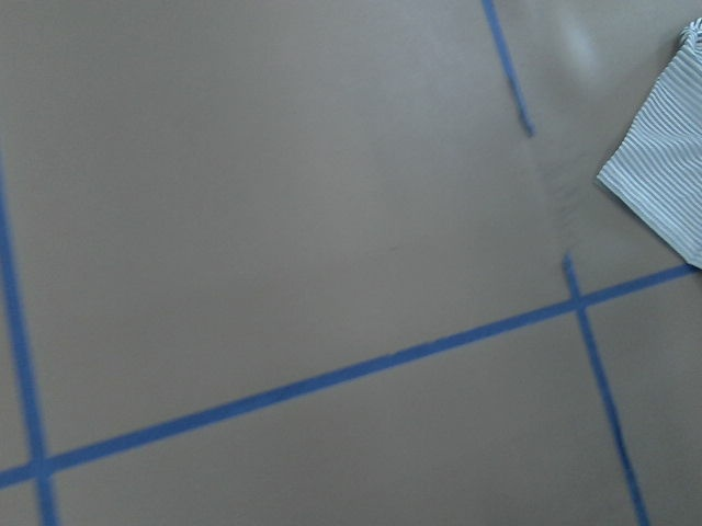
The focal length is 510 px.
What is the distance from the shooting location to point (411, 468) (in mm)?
368

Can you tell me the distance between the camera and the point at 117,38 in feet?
1.214

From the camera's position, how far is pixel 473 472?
1.240ft

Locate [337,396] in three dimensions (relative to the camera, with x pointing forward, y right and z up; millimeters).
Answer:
(364, -10, -93)

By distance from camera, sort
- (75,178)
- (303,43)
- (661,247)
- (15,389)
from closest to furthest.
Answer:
(15,389) → (75,178) → (303,43) → (661,247)

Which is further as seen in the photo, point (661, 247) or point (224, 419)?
point (661, 247)

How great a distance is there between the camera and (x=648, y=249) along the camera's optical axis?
0.450 metres

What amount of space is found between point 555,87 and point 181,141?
0.326 m

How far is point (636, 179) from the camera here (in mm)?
460

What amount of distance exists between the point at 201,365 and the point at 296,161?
6.45 inches

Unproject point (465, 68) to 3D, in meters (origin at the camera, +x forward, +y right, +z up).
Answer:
(0.438, 0.098, 0.170)

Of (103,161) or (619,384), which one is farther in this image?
(619,384)

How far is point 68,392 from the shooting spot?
324 mm

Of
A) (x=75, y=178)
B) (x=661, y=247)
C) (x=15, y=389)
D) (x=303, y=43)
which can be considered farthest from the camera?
(x=661, y=247)

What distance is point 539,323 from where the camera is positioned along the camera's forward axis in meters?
0.412

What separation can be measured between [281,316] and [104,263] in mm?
123

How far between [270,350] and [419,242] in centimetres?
14.1

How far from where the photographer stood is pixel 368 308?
0.381 m

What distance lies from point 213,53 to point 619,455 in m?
0.448

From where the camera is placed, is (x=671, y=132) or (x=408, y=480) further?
(x=671, y=132)

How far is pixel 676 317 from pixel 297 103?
37.0 cm

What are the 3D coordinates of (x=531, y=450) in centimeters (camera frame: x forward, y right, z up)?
(39.1, 13.8, -14.2)

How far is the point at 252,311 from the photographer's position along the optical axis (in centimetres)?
36.0
